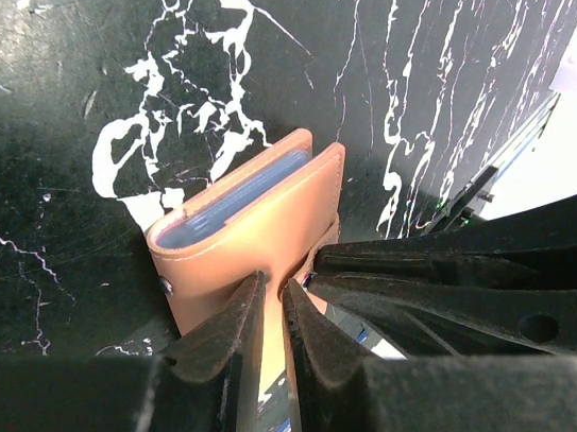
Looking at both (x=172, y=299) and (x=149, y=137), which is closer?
(x=149, y=137)

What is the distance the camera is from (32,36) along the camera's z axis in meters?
0.075

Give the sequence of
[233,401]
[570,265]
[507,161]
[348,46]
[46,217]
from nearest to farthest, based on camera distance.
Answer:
1. [233,401]
2. [46,217]
3. [570,265]
4. [348,46]
5. [507,161]

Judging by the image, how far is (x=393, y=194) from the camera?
10.41 inches

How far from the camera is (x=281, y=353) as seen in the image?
18.5 centimetres

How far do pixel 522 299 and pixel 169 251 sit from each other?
0.101 metres

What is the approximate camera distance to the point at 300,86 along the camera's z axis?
0.468 feet

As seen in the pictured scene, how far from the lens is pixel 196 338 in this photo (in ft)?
0.286

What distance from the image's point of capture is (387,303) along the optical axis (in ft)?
0.478

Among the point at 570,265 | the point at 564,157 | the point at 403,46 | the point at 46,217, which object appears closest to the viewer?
the point at 46,217

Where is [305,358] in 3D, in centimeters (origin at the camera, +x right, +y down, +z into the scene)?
(0.3, 2.6, 7.6)

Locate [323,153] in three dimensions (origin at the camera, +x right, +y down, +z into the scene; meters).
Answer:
(0.012, -0.021, 0.144)

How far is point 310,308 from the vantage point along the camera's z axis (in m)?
0.108

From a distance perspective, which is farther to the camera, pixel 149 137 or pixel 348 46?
pixel 348 46

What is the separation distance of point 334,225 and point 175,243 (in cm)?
7.5

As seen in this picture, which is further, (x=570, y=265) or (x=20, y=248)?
(x=570, y=265)

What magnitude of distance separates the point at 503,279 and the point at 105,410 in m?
0.137

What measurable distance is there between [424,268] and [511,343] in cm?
3.5

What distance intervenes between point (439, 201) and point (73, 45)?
331 mm

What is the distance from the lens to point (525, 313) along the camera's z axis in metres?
0.117

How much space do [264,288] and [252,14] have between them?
0.084 metres

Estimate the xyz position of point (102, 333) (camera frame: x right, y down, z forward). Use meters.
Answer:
(-0.056, 0.036, 0.122)

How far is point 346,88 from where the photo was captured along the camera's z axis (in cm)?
16.6
